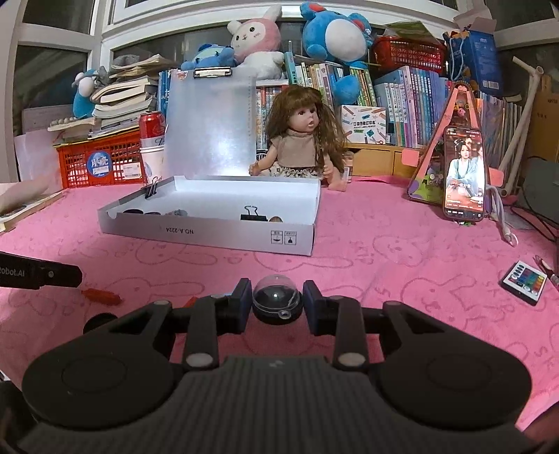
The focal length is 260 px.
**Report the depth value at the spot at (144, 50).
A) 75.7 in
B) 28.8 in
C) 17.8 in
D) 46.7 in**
B

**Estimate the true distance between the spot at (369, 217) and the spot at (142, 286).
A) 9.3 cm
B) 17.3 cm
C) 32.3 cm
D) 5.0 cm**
C

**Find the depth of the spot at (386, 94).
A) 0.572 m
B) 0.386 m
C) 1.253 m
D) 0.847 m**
A

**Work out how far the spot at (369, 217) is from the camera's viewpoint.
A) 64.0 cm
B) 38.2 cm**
B

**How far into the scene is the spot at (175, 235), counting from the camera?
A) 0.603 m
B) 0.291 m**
B

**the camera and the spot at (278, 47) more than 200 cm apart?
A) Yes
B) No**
B

